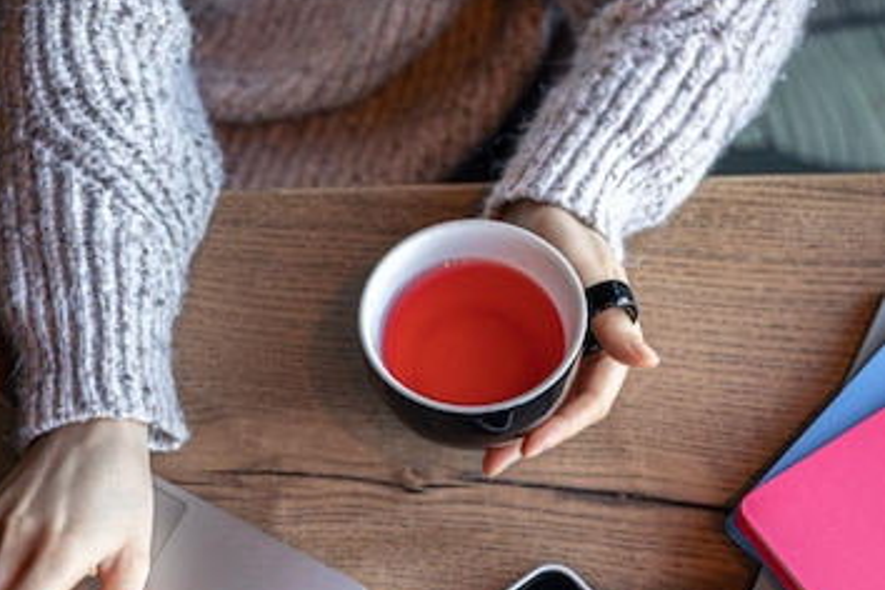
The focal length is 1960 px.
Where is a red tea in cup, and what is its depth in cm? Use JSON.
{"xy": [473, 331], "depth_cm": 76.9}
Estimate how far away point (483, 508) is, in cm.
80.8
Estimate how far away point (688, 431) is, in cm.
81.7
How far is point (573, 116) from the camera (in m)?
0.82
